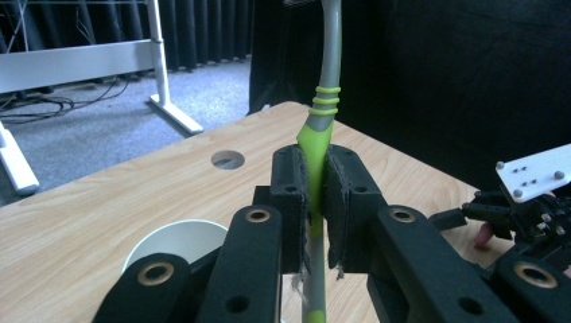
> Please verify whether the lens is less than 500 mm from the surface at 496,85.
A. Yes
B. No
B
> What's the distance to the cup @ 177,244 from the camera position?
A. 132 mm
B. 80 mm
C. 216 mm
C
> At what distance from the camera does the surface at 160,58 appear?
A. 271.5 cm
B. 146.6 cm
B
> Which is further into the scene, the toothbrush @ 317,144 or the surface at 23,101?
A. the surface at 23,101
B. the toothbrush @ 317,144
A
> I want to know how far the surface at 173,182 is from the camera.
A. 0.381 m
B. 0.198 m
A
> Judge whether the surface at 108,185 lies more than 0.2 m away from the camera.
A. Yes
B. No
A
